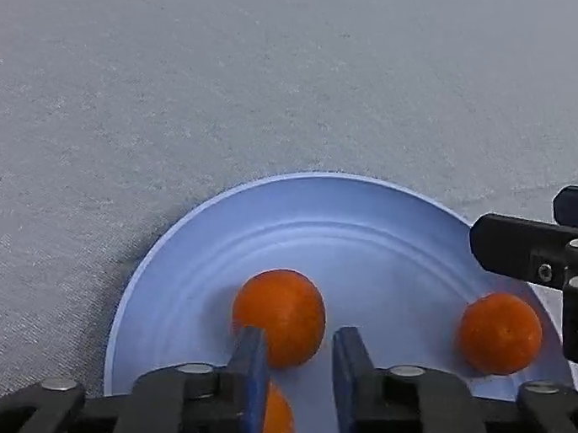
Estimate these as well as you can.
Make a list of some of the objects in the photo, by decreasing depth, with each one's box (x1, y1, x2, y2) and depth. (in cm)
1. orange fruit: [458, 292, 543, 375]; 25.4 cm
2. orange fruit: [232, 270, 325, 368]; 23.0 cm

